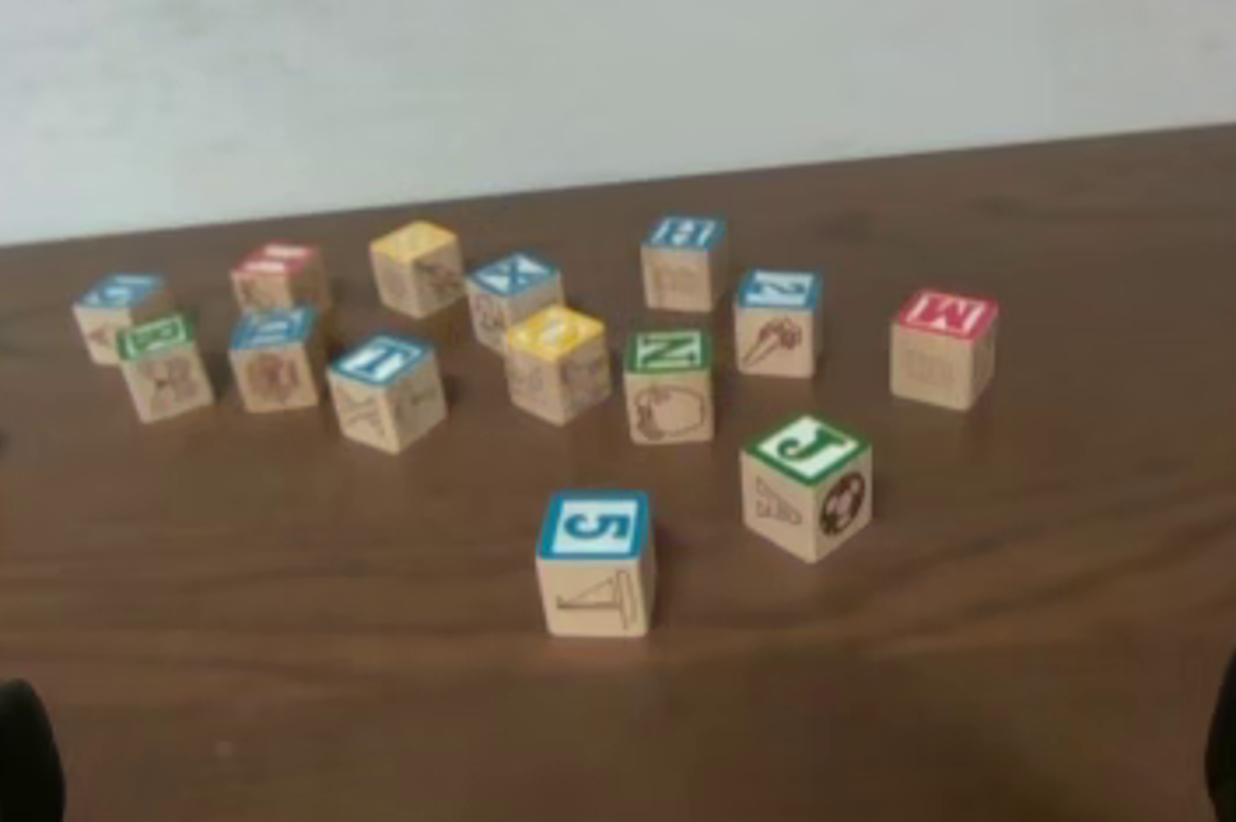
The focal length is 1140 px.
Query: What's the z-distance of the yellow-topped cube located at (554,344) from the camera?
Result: 0.423 m
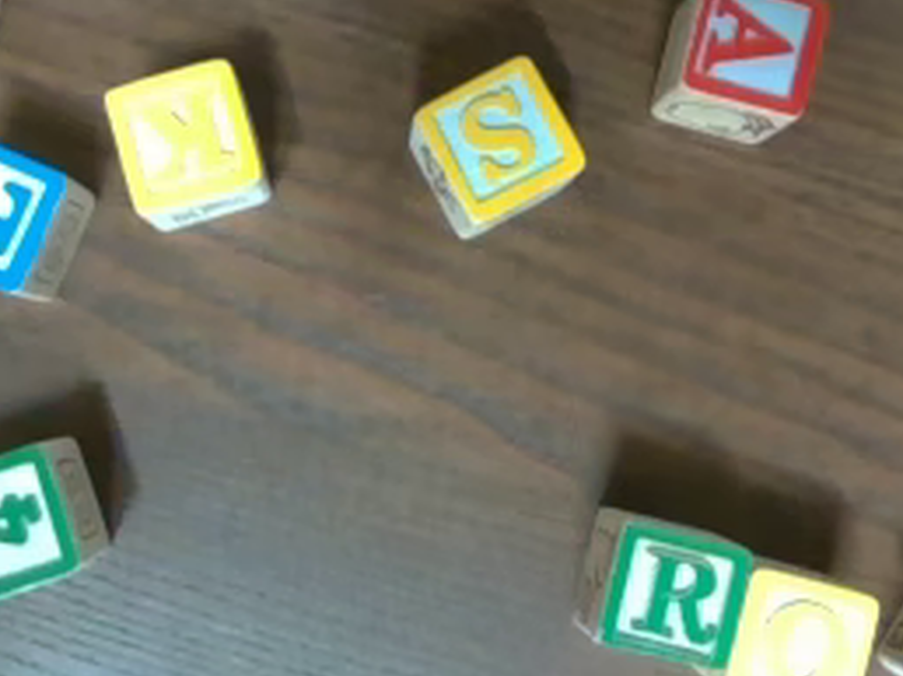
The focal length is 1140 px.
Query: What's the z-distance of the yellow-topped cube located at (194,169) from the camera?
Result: 0.257 m
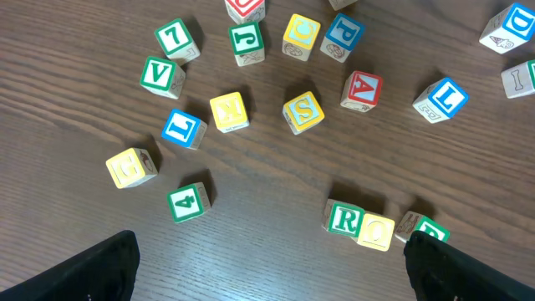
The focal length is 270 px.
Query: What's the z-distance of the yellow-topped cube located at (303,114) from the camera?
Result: 0.258 m
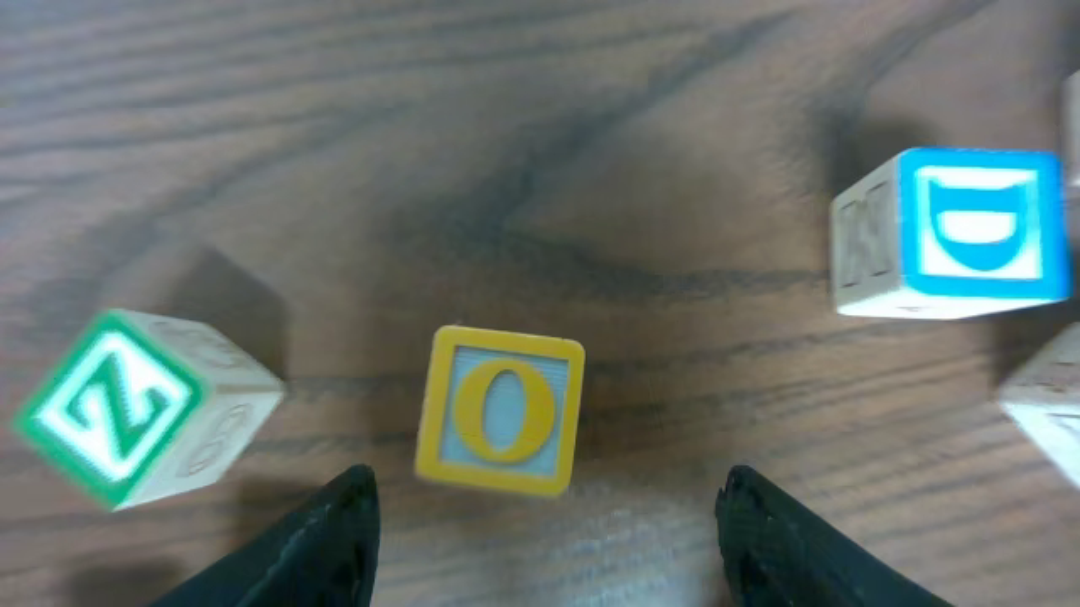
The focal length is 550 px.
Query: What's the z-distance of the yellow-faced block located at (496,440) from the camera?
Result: 0.105 m
